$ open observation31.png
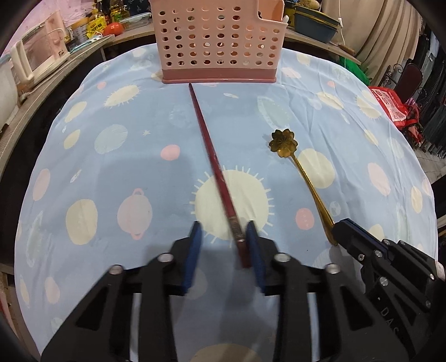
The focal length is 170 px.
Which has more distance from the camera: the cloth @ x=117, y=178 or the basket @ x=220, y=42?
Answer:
The basket.
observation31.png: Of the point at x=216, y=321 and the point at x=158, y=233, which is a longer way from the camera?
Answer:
The point at x=158, y=233.
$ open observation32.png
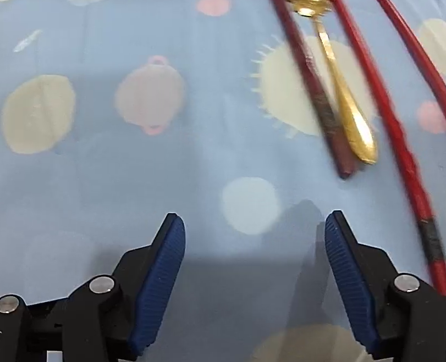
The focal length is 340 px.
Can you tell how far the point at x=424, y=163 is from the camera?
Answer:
142 millimeters.
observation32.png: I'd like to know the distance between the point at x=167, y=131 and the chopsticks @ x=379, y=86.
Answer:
107 millimeters.
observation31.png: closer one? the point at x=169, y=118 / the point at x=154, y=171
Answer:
The point at x=154, y=171.
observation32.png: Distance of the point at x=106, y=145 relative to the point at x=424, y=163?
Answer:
150 millimeters.
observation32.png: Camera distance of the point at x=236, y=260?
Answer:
132 millimeters.
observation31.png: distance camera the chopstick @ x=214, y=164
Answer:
153 millimeters.
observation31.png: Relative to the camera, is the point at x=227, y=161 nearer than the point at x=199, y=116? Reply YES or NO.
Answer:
YES.
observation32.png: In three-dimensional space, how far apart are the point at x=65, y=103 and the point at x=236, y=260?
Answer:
114 millimeters.
